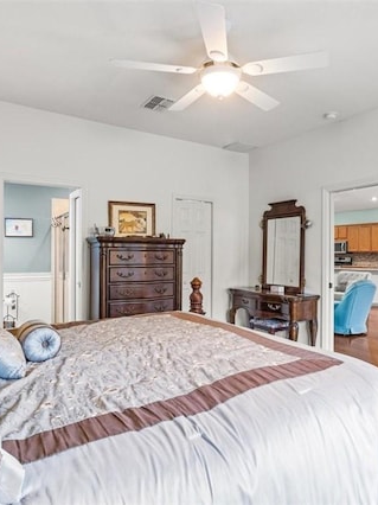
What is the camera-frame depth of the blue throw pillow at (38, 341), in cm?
172.6
